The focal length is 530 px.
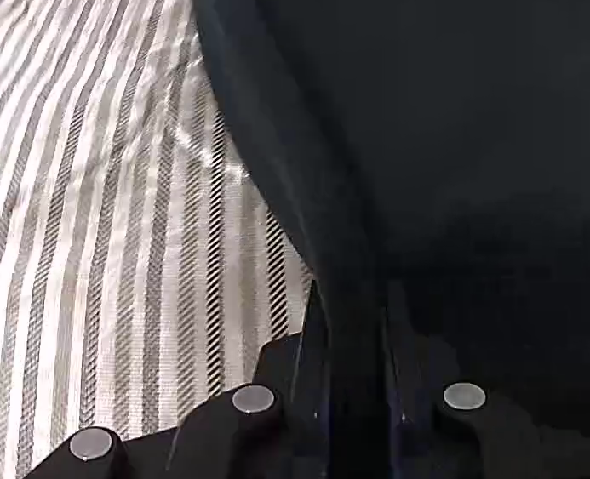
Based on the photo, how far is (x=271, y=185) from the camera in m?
0.13

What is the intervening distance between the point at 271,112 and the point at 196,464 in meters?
0.09

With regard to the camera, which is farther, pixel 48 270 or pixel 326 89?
pixel 326 89

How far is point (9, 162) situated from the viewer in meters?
0.14

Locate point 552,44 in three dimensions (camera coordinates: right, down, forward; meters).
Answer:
(0.093, -0.069, 0.163)

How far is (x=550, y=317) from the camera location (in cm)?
12.1

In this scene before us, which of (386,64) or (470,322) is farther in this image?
(386,64)

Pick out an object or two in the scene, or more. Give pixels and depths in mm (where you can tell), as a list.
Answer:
- black sweatshirt (575, 83)
- striped quilt (4, 151): 141 mm

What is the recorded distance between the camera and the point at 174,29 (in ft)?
0.55

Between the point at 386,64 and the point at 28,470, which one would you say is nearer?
the point at 28,470

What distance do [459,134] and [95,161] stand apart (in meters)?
0.10

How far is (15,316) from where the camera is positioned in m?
0.12

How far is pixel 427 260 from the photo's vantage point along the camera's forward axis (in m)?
0.13

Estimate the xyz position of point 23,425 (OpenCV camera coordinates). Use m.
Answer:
(-0.063, 0.045, 0.105)

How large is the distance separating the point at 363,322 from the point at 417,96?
80 millimetres

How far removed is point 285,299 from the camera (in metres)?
0.12

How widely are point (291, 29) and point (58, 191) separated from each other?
0.296ft

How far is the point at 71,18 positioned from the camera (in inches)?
6.79
